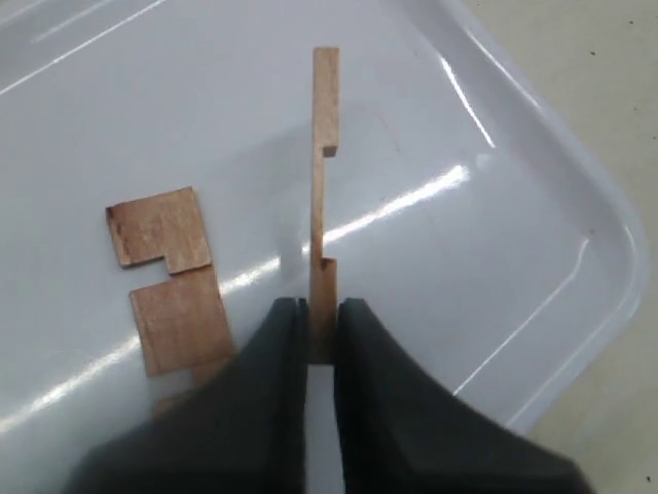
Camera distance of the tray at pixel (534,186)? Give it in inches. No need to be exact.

7 in

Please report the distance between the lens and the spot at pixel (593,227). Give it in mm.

186 mm

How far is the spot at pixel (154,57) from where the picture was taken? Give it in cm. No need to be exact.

16 cm

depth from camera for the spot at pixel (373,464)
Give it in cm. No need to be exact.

7 cm

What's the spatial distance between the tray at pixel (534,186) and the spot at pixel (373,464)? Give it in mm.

142 mm

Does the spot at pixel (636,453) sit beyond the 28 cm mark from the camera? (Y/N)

N

